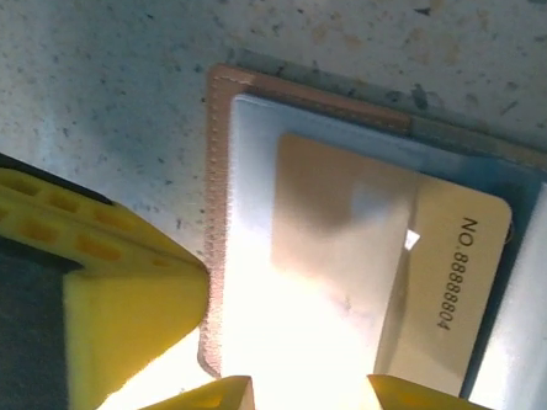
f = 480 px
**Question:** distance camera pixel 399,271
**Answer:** 10.2cm.

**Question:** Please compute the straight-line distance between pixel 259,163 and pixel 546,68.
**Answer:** 6.9cm.

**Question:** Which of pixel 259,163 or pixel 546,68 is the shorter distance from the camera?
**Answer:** Pixel 546,68.

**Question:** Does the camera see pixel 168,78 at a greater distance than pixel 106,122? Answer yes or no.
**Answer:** No.

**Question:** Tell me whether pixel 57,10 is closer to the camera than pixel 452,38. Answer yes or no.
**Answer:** No.

